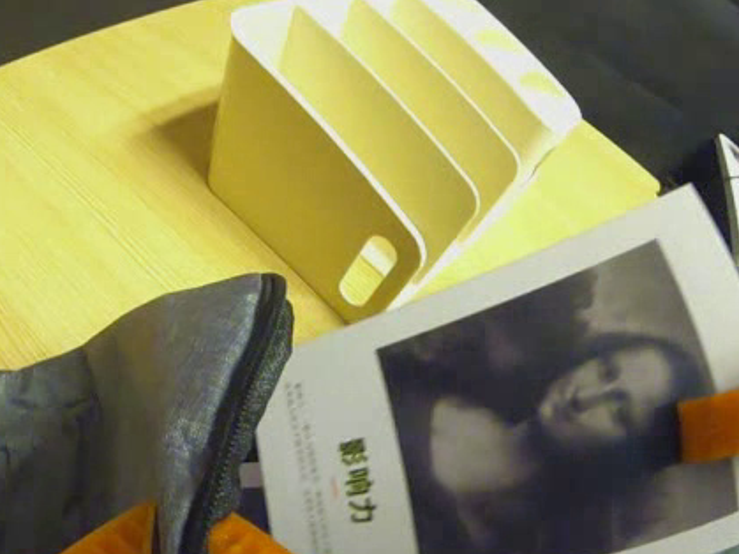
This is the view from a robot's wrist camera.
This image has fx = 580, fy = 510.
Measured point to point, the cream bookshelf located at (x=388, y=133) and the point at (x=39, y=256) are 30.0 cm apart.
The range from the camera to the cream bookshelf located at (x=388, y=133) is 43.1 cm.
In this image, the depth of the point at (x=67, y=246) is roughly 40.5 cm.
Of the point at (x=113, y=316) and the point at (x=293, y=221), the camera is farther from the point at (x=293, y=221).
Measured from the camera, the point at (x=316, y=216) is 42.3 cm away.
The point at (x=39, y=256) sits 39.0 cm from the camera.
